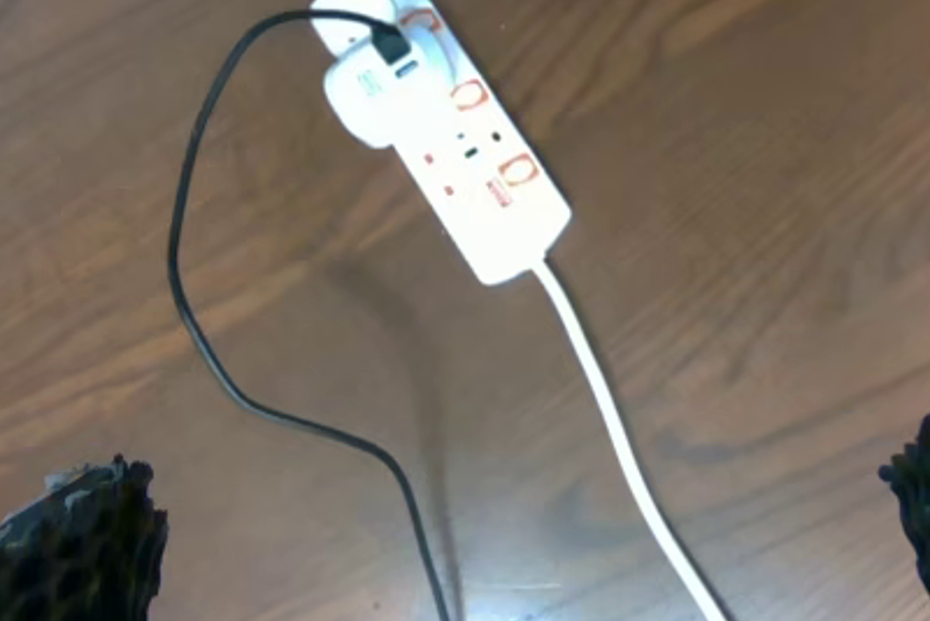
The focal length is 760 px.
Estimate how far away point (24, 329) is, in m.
0.473
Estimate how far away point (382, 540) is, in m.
0.432
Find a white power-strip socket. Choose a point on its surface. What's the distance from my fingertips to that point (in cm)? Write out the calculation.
Where the fingertips would meet: at (498, 506), depth: about 9.5 cm
White power-strip socket: at (473, 163), depth: about 43.1 cm
Forward = object depth - fingertip depth = 43.1 - 9.5 = 33.6 cm
Right of the fingertips: about -1.5 cm
Down from the fingertips: about -7.2 cm
Total distance = sqrt(forward^2 + right^2 + down^2) = sqrt(33.6^2 + (-1.5)^2 + (-7.2)^2) = 34.4 cm
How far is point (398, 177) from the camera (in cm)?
46.2
